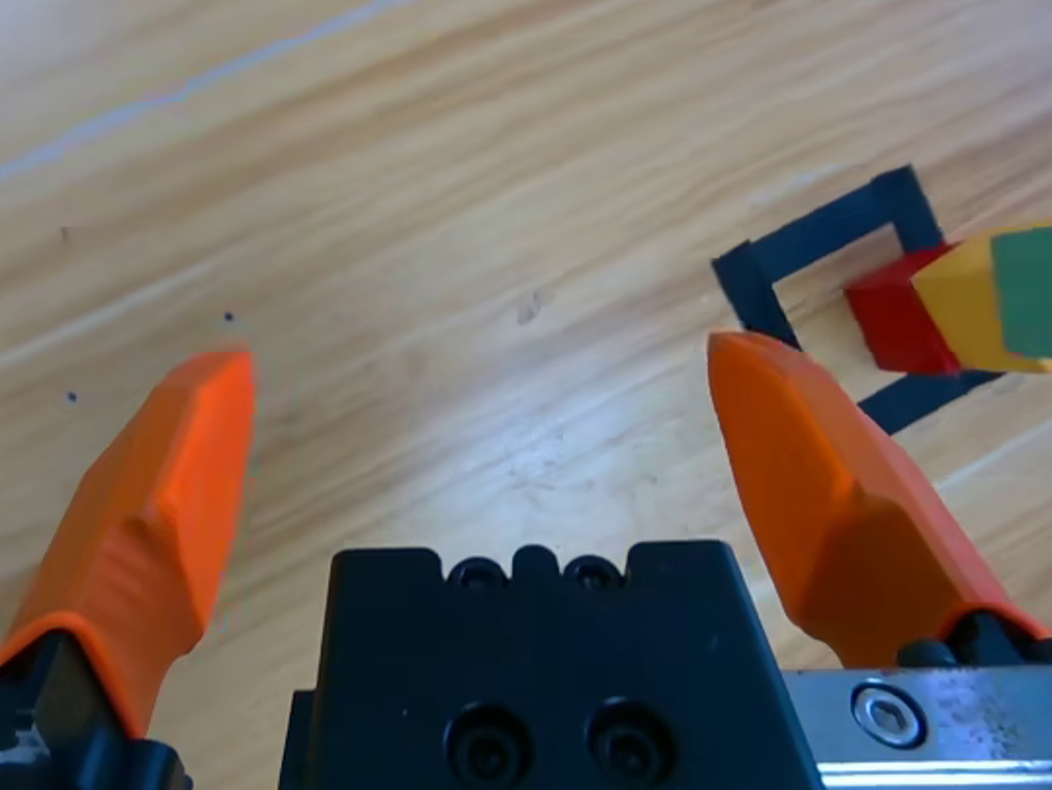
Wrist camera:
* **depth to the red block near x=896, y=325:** 31 cm.
